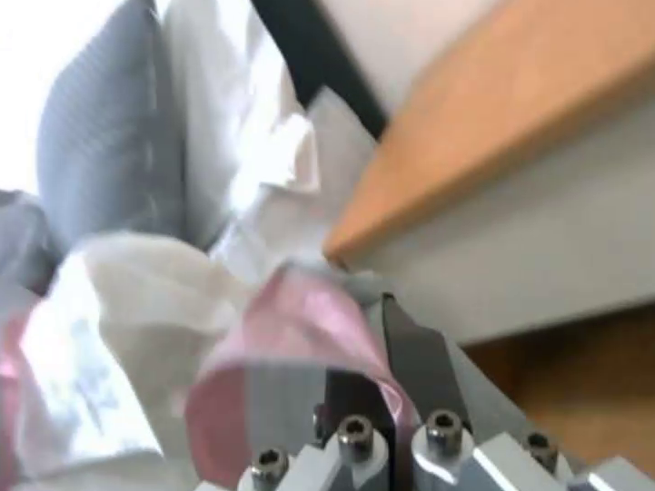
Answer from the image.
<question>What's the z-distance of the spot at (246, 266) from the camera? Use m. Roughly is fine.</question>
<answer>0.56 meters</answer>
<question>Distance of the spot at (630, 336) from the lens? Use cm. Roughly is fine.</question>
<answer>59 centimeters</answer>
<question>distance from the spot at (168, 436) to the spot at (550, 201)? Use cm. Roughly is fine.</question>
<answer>34 centimeters</answer>
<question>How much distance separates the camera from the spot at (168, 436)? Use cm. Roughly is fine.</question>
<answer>34 centimeters</answer>
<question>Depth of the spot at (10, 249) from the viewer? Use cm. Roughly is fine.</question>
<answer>67 centimeters</answer>
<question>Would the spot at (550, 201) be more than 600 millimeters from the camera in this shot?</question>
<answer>No</answer>
